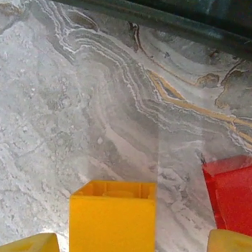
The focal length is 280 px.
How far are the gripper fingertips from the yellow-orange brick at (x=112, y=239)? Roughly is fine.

About 1cm.

